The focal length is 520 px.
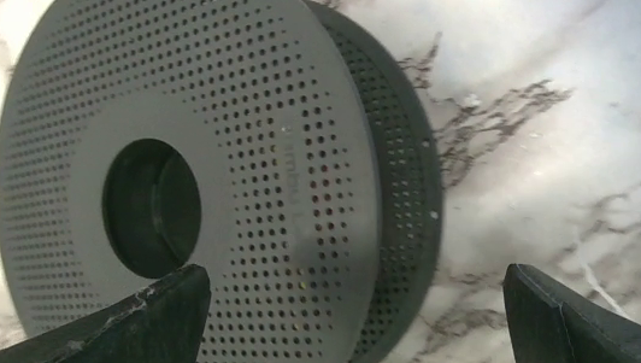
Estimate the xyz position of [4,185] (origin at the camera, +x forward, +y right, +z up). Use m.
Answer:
(0.257, -0.143, -0.002)

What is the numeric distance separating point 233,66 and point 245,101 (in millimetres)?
13

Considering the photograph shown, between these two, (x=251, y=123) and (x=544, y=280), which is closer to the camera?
(x=544, y=280)

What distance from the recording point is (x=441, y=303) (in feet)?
0.71

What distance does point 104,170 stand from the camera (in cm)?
22.3

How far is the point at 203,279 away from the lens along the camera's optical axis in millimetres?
144

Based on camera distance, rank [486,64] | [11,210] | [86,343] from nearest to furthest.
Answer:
[86,343] → [486,64] → [11,210]

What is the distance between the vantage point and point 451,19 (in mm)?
213

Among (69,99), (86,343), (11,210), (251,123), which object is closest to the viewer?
(86,343)

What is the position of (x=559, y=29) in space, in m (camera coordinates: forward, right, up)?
(0.191, 0.091, 0.058)

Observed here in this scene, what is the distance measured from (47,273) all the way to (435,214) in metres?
0.17

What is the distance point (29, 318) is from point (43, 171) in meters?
0.07

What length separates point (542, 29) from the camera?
0.19 metres

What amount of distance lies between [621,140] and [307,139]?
11.4cm

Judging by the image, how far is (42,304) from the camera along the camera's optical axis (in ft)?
0.80

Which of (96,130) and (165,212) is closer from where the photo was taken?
(96,130)

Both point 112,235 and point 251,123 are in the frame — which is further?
point 112,235

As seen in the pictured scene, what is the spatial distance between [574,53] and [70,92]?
202 mm

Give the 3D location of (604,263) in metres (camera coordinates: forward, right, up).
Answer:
(0.182, 0.106, -0.030)

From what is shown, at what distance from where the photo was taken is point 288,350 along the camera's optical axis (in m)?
0.17

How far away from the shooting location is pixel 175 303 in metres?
0.12

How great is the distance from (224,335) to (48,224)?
10.5 cm

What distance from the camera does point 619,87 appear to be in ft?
0.59
